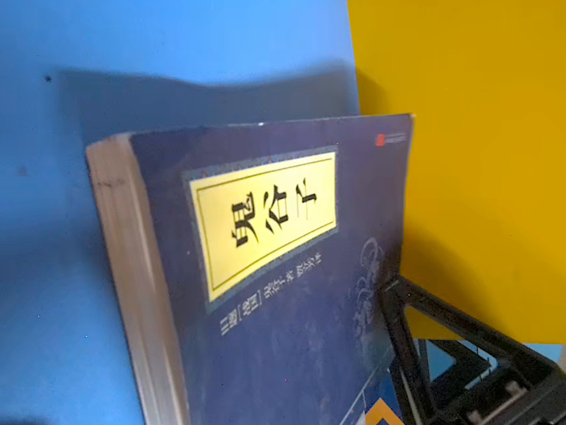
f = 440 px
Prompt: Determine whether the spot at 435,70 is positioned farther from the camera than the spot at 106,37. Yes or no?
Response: yes

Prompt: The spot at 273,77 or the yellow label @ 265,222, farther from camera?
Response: the spot at 273,77

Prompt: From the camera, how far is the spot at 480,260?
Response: 24.6 centimetres

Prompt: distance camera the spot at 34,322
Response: 9.1 centimetres

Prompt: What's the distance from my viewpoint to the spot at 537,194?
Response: 23.1 centimetres

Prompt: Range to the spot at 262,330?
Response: 13.1 centimetres

